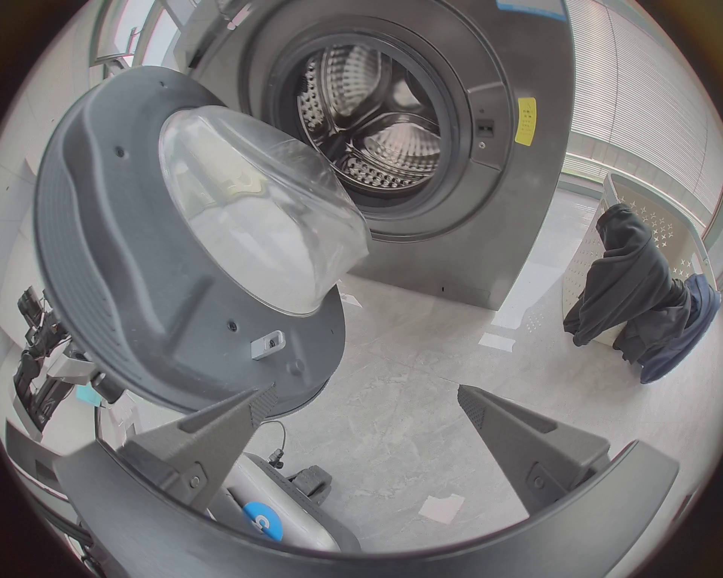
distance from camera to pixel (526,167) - 17.0 centimetres
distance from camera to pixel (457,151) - 20.7 centimetres
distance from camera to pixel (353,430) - 46.4 centimetres
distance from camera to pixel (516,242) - 27.1 centimetres
